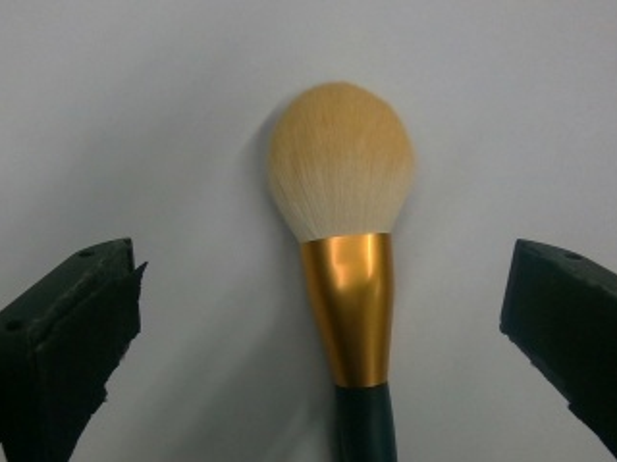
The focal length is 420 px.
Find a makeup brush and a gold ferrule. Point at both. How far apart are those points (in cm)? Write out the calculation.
Makeup brush: pixel (342, 154), depth: about 12.5 cm
Gold ferrule: pixel (348, 260), depth: about 12.8 cm
Offset across the image: about 3.2 cm
Depth offset = 12.8 - 12.5 = 0.3 cm
Total distance = sqrt(offset across the image^2 + depth offset^2) = sqrt(3.2^2 + 0.3^2) = 3.2 cm
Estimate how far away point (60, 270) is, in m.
0.076
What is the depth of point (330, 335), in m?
0.129
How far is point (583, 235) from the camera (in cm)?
15.6
